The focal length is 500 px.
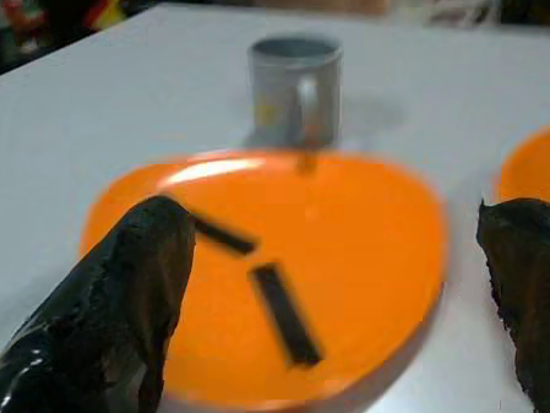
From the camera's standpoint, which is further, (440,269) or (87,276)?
(440,269)

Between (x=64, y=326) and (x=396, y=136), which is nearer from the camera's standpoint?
(x=64, y=326)

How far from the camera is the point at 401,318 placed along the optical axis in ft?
0.822

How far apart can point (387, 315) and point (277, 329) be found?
0.056 m

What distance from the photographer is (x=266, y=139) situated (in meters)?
0.420

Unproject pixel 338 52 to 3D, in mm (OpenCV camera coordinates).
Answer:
(50, -121, 386)

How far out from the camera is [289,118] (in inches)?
15.58

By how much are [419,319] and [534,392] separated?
164mm

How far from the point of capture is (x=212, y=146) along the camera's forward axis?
42.1 cm

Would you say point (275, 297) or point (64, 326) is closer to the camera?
point (64, 326)

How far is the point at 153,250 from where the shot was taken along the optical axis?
0.084m

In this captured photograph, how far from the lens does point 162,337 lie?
3.29 inches

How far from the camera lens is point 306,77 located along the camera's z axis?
14.64 inches

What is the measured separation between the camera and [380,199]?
335 millimetres

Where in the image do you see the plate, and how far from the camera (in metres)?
(317, 259), 0.296 metres

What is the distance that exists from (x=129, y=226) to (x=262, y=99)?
1.066 ft

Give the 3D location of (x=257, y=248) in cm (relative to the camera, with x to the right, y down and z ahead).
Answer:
(-1.0, 2.5, 30.7)
